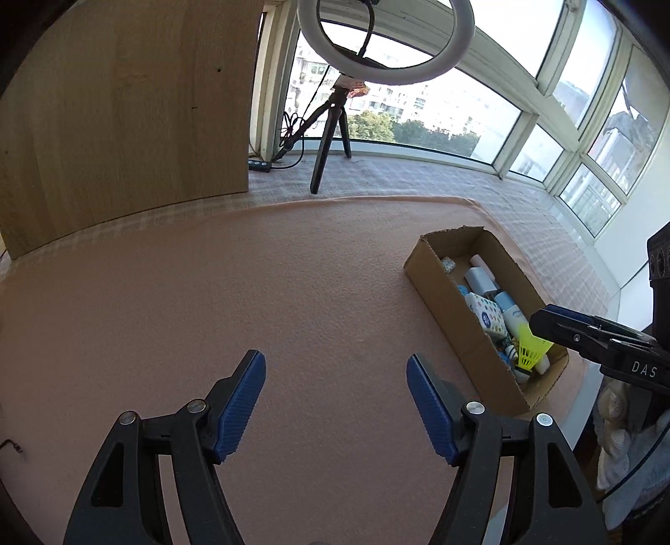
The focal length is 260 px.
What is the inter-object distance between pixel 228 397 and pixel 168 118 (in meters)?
0.386

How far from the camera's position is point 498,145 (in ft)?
2.392

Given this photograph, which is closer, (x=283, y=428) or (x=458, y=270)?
(x=283, y=428)

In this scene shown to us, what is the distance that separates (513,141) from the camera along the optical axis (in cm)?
69.7

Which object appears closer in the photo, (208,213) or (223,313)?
(223,313)

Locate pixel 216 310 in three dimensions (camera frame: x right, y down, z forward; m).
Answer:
(-0.133, 0.028, 0.262)

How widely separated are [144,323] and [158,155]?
9.79 inches

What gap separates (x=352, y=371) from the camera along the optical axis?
25.8 cm

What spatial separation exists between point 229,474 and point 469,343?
0.279 m

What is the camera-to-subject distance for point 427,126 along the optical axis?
23.69 inches

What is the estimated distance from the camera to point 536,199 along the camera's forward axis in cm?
85.1

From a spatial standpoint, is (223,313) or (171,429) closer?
(171,429)

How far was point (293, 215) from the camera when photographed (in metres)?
0.379

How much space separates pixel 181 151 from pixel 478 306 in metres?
0.467

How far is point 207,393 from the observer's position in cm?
20.9

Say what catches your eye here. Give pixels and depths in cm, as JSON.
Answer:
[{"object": "open cardboard box", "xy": [444, 289], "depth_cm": 28.0}, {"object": "yellow shuttlecock", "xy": [532, 348], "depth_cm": 25.9}]

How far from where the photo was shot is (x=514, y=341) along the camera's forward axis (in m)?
0.298

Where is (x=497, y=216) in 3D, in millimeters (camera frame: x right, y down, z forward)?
(433, -188, 579)
